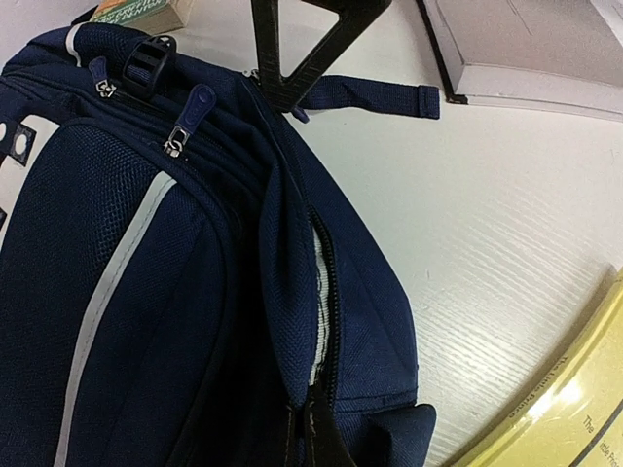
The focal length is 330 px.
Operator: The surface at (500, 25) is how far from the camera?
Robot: 0.181 m.
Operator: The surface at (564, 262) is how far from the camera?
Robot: 0.168 m.
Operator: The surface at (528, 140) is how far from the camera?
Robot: 0.194 m.
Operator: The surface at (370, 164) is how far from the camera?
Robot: 0.203 m.
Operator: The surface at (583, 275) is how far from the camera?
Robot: 0.163 m.
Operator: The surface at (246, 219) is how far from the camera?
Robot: 0.139 m.
